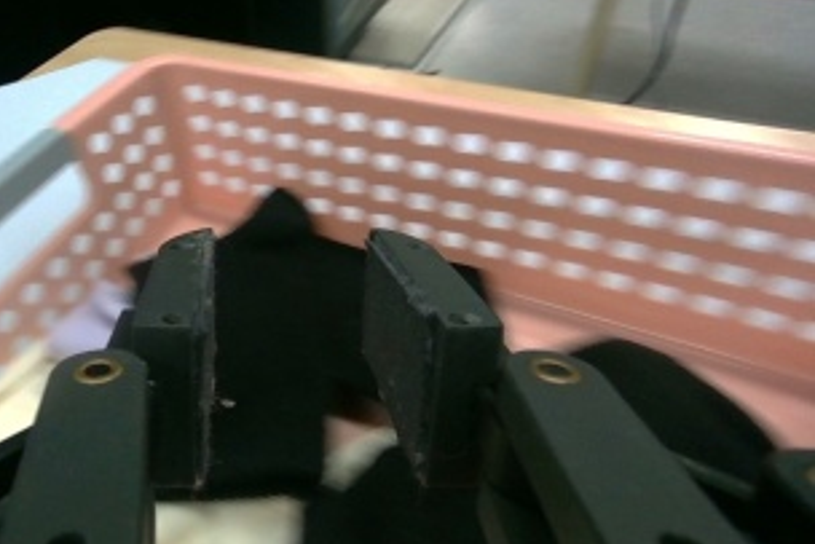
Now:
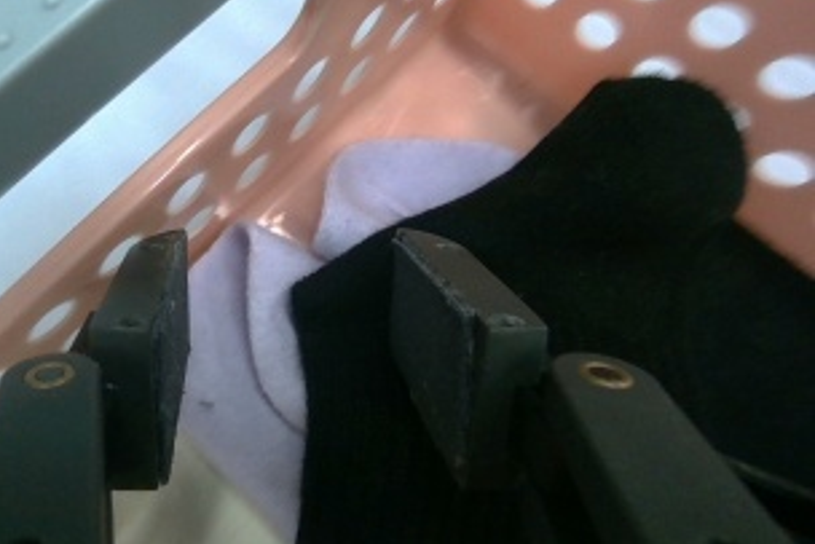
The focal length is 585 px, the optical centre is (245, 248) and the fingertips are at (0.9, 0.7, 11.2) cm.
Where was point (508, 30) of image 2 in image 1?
[210, 199]
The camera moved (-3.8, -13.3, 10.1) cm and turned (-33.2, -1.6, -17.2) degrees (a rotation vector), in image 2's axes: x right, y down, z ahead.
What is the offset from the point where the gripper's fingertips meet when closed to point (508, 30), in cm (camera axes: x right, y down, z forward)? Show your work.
In image 1: (210, 199)
Lens distortion: small
With the camera's turn undone = (210, 199) rotated by (33.2, 1.6, 17.2) degrees = (301, -211)
Disparity in y = -211 − 30 = -241 px
Pixels from centre = -211 − 248 = -459 px
Depth = (focal length × move down − pixels from centre × move ahead) ÷ disparity = (585 × (-13.3) − (-459) × 10.1) ÷ (-241) = (-7780.5 − (-4635.9)) ÷ (-241) = -3144.6 ÷ (-241) = 13.0 cm
Right of the camera = (x − centre x) × depth ÷ focal length = (508 − 245) × 13.0 ÷ 585 = 5.8 cm
Down from the camera = (y − centre y) × depth ÷ focal length = (30 − 248) × 13.0 ÷ 585 = -4.8 cm
Offset = (right, down, depth) − fingertips = (5.8, -4.8, 13.0) − (0.9, 0.7, 11.2) = (4.9, -5.5, 1.8) cm
Between the fingers? no
